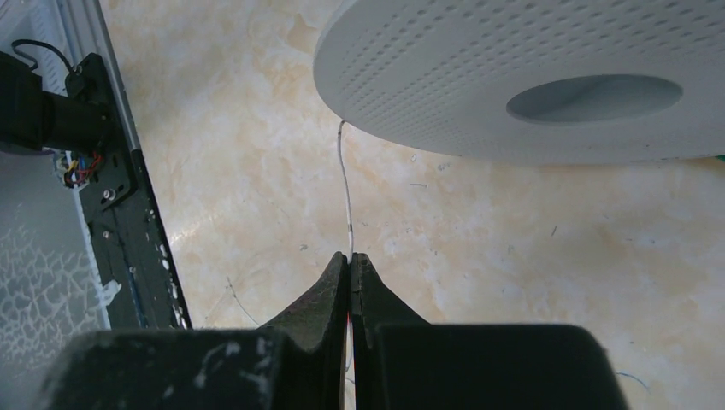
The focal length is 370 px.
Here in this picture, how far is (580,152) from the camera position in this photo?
201mm

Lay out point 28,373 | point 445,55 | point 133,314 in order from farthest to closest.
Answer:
1. point 28,373
2. point 133,314
3. point 445,55

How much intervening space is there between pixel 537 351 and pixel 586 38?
0.323 feet

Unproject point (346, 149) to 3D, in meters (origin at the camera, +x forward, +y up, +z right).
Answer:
(0.325, 0.051, -0.014)

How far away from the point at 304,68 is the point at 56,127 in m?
0.290

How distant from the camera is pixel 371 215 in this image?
1.027ft

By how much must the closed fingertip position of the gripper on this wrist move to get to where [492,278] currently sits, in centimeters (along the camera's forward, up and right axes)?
(12.3, -3.2, 9.9)

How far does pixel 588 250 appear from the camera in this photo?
0.809 feet

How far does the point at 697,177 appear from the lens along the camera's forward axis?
0.224m

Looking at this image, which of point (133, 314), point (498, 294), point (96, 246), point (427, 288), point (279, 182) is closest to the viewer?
point (498, 294)

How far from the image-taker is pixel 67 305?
47.9 centimetres

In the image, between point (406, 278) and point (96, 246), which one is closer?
point (406, 278)

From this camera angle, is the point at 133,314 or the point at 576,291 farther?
the point at 133,314

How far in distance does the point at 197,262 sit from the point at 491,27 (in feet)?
1.246

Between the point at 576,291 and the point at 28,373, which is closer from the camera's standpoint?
the point at 576,291

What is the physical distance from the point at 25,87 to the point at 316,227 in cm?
32.9

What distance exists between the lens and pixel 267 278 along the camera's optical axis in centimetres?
35.7

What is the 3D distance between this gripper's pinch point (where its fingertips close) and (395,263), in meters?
0.159

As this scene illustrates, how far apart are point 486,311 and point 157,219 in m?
0.367

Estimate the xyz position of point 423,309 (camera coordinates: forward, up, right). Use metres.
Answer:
(0.292, -0.081, 0.048)

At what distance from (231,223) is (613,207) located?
0.329 m

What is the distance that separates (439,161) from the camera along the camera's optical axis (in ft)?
0.952

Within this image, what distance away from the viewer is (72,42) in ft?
1.646

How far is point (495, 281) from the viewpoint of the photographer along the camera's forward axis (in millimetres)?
271

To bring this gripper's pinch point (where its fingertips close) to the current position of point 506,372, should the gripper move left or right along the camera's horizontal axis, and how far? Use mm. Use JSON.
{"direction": "right", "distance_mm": 16}

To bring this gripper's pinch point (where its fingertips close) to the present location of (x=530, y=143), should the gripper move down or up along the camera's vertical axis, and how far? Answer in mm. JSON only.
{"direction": "up", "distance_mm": 54}

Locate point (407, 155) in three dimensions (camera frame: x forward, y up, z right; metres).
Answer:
(0.301, 0.042, 0.036)
